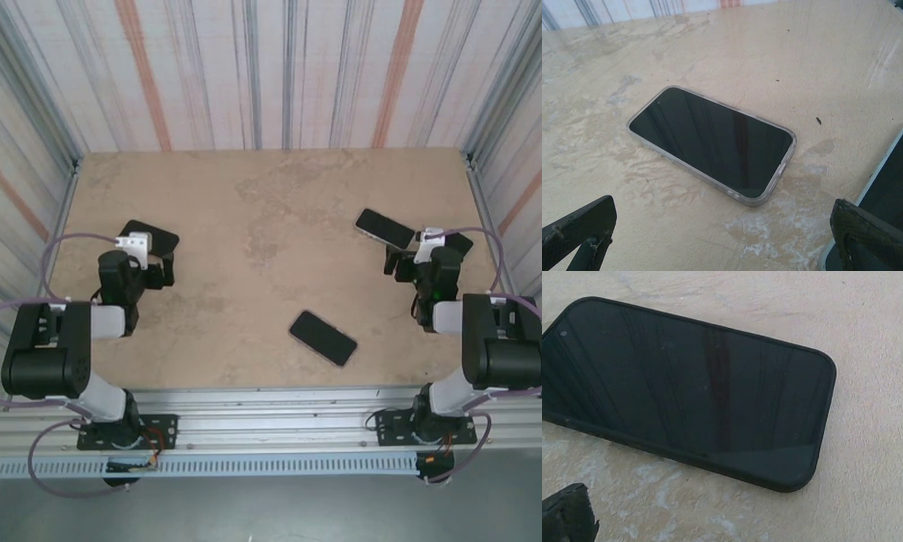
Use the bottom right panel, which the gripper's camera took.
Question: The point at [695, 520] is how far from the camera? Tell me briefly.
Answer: From where the picture was taken, the point at [695, 520] is about 15.8 centimeters away.

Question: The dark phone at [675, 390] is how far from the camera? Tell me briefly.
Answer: From where the picture was taken, the dark phone at [675, 390] is about 18.3 centimeters away.

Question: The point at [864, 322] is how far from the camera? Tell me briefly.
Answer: From where the picture was taken, the point at [864, 322] is about 20.7 centimeters away.

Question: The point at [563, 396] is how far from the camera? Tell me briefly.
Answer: From where the picture was taken, the point at [563, 396] is about 18.5 centimeters away.

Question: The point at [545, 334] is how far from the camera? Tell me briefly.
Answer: From where the picture was taken, the point at [545, 334] is about 20.3 centimeters away.

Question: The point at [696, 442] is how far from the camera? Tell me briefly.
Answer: From where the picture was taken, the point at [696, 442] is about 16.8 centimeters away.

